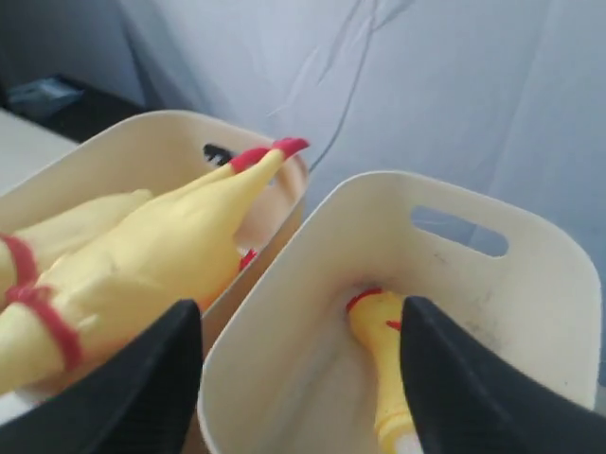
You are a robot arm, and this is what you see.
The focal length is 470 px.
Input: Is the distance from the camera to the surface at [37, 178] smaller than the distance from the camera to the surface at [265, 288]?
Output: no
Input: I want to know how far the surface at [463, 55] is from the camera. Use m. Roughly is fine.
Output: Somewhere near 0.42 metres.
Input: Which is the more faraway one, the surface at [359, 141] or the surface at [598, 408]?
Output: The more distant is the surface at [359, 141].
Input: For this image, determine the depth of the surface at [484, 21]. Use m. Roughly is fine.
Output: 0.39 metres, roughly.
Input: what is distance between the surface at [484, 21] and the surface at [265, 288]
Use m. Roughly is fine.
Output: ~0.29 metres
